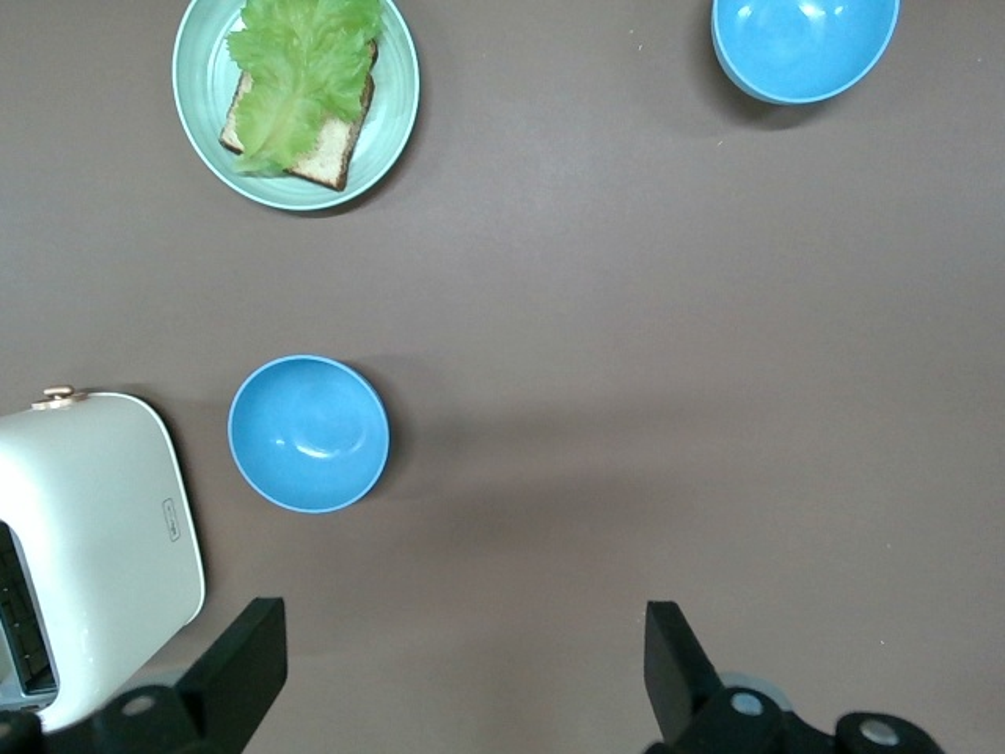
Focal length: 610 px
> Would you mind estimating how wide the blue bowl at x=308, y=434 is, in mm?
About 135 millimeters.
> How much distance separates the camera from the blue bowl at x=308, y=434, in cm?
Roughly 55 centimeters.
